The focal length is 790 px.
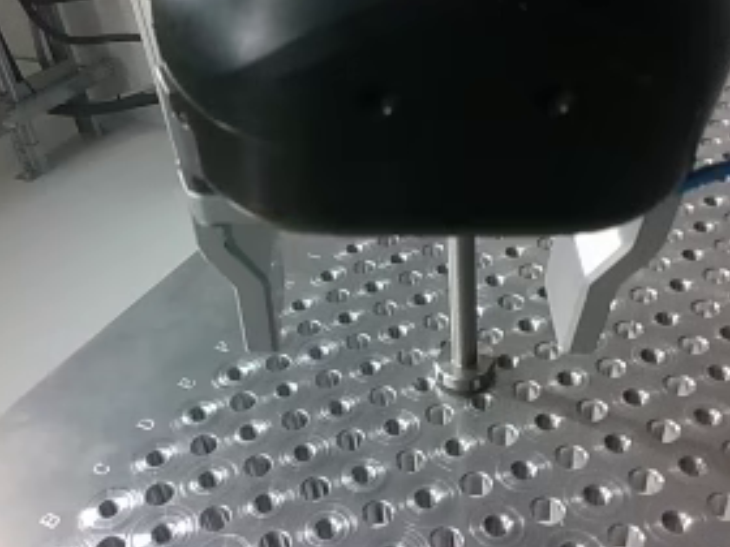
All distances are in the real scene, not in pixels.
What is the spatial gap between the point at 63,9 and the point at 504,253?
6.176ft

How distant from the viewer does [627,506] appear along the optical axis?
0.681ft

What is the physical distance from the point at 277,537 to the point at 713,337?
0.152m

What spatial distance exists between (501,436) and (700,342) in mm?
76

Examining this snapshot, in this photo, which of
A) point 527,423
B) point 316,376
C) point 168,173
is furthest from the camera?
point 168,173

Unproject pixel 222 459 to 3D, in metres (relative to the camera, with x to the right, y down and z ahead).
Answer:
(-0.042, 0.055, 0.234)

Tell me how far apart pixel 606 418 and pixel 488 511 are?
49mm

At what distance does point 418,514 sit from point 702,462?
0.260 feet

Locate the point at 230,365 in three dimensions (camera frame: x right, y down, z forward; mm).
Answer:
(-46, 31, 268)

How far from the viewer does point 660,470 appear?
21.6 cm

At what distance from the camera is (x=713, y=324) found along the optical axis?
10.28 inches

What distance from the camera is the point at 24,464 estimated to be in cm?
23.9

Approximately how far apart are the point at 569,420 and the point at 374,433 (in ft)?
0.190

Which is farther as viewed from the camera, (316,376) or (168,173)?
(168,173)

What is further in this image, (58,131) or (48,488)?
(58,131)

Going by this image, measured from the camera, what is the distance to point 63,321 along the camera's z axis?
1449 mm

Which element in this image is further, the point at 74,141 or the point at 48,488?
the point at 74,141

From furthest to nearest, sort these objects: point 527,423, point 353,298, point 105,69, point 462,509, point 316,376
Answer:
1. point 105,69
2. point 353,298
3. point 316,376
4. point 527,423
5. point 462,509

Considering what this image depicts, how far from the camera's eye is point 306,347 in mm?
272

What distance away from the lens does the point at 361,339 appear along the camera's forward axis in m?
0.275

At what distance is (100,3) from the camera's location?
6.257ft

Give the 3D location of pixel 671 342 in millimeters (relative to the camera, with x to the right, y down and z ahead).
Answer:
(99, 22, 256)

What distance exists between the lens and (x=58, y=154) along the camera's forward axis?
2.011m
